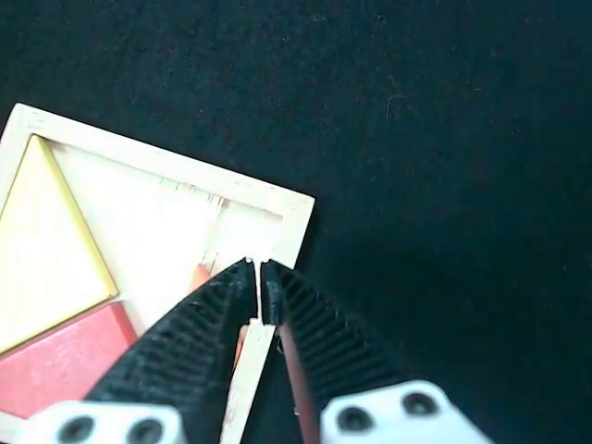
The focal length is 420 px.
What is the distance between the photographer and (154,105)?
0.555ft

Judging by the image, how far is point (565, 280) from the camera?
0.541ft

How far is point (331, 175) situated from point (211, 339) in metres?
0.09

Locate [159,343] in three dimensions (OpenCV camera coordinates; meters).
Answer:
(-0.029, 0.028, 0.094)

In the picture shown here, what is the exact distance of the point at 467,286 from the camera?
16.4 centimetres

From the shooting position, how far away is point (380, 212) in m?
0.17

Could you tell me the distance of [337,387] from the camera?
84 millimetres

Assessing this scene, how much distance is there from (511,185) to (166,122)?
140mm

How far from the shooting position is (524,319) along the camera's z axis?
16.3 cm

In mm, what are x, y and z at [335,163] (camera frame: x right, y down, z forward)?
(18, -21, 168)

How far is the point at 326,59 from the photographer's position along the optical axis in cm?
17.2

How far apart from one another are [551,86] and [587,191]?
45 mm

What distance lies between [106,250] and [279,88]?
0.306 feet

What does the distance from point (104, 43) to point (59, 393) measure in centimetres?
13.5

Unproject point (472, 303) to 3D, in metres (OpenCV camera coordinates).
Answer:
(0.070, 0.034, 0.164)

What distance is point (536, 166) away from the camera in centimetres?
16.9

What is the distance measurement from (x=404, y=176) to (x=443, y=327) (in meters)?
0.06

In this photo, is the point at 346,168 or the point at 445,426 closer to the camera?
the point at 445,426

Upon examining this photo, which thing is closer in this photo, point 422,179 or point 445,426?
point 445,426

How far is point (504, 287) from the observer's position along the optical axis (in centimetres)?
16.4

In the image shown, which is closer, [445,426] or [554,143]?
[445,426]
